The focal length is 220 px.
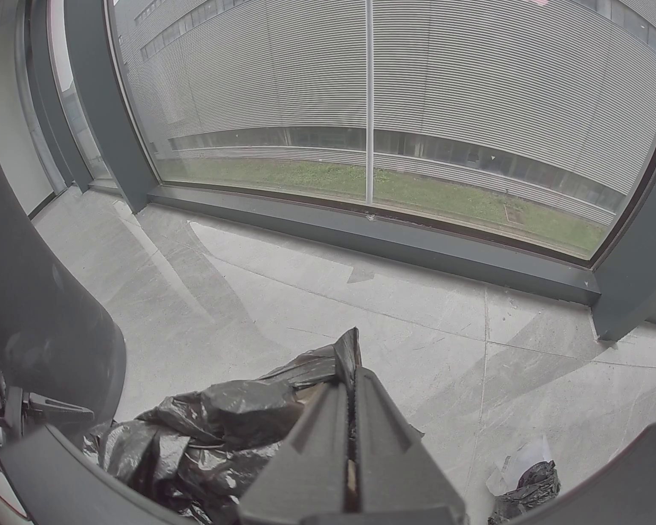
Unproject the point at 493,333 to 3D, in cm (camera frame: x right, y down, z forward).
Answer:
(27.7, 12.3, 30.4)

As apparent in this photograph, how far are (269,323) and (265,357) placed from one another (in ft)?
0.197

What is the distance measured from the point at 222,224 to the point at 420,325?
52.6 centimetres

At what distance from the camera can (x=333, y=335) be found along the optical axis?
341 millimetres

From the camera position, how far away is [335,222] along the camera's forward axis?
0.454 m

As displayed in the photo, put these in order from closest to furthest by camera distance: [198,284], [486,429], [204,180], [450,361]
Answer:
[486,429] < [450,361] < [198,284] < [204,180]

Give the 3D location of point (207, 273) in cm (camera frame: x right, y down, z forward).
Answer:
(-25.7, 2.4, 44.2)

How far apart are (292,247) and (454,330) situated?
0.357 metres

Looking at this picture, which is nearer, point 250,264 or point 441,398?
point 441,398

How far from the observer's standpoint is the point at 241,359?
31.9 centimetres

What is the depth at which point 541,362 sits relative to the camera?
24.8cm

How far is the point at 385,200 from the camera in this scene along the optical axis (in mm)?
427

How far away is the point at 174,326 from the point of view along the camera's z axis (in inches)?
13.93

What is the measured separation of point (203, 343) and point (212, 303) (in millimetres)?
81

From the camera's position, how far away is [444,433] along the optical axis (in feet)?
0.734

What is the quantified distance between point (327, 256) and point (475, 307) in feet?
0.993

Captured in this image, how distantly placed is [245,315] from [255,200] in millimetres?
313

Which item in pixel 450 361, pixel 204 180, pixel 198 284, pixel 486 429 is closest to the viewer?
pixel 486 429

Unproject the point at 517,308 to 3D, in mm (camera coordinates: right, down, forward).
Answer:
(351, 90, 322)

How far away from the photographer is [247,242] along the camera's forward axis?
0.501m

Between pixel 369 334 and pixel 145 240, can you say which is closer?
pixel 369 334

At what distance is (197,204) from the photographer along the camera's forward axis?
0.592 meters

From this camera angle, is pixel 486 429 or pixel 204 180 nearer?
pixel 486 429
